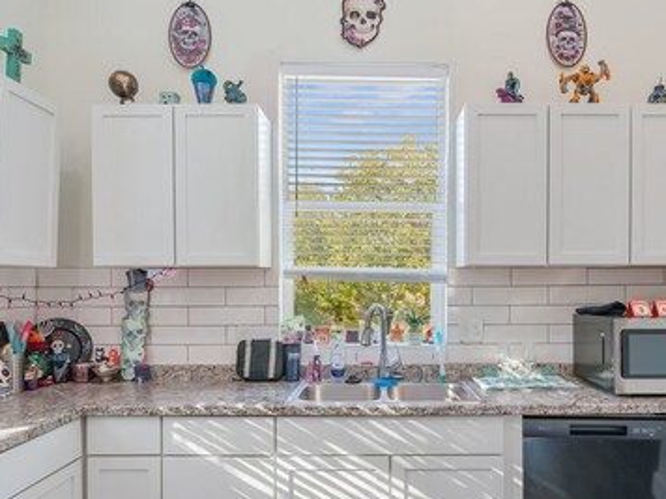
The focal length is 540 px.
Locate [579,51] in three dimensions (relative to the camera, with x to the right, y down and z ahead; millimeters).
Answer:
(1253, -995, 2681)

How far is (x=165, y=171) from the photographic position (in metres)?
2.51

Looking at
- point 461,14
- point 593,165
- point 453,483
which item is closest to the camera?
point 453,483

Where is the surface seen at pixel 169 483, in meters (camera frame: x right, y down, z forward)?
(-0.62, 0.91, 2.08)

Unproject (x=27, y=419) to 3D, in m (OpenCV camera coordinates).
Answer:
(-1.05, 0.60, 1.93)

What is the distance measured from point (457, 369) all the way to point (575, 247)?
82 centimetres

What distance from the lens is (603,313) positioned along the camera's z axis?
2.28 meters

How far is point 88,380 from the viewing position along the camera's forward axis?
266 cm

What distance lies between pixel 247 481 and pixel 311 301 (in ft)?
3.30

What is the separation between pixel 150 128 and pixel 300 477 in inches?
65.0

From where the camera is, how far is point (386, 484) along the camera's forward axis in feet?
6.55

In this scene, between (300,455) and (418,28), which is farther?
(418,28)

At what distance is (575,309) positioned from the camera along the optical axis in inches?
102

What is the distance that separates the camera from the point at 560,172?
2346mm

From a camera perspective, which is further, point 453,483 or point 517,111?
point 517,111

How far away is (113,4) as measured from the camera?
9.65 feet

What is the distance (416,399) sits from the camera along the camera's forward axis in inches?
98.9

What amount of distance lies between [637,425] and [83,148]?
9.36 feet

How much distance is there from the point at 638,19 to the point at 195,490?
9.95 feet

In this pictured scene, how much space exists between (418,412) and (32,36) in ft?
8.40

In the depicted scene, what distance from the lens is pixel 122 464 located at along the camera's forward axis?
210 centimetres

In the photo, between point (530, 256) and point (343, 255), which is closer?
point (530, 256)

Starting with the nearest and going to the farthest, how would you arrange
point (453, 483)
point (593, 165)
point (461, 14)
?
point (453, 483)
point (593, 165)
point (461, 14)
